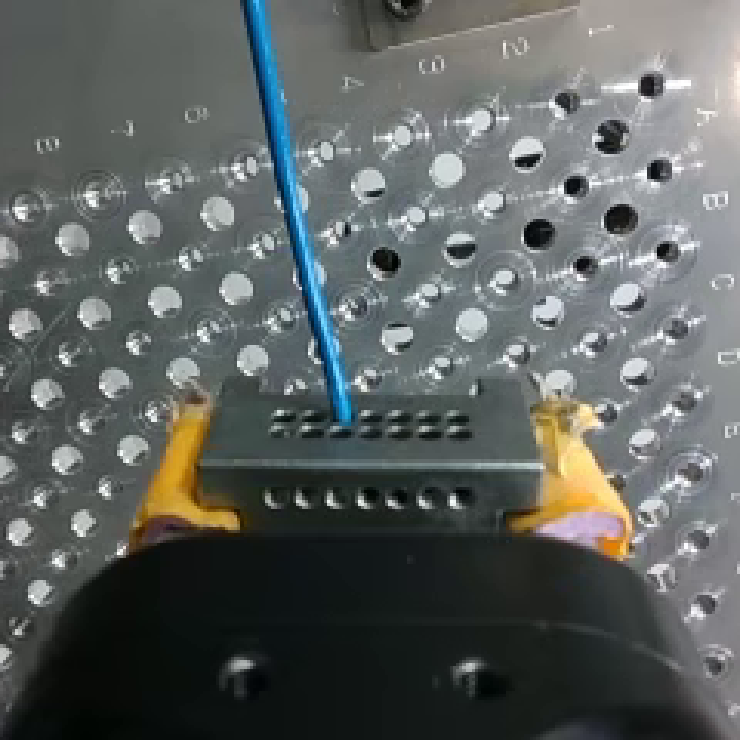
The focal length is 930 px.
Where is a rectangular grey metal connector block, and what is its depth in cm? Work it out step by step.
Position in the image: (430, 470)
Edge pixels: (201, 456), (538, 456)
Apparent size = 538 − 201 = 337 px
Actual size ≈ 4.1 cm
Depth = focal length × actual size ÷ apparent size = 930 × 4.1 ÷ 337 = 11.3 cm
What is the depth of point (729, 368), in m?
0.262
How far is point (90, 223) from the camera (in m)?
0.251
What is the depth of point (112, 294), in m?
0.256
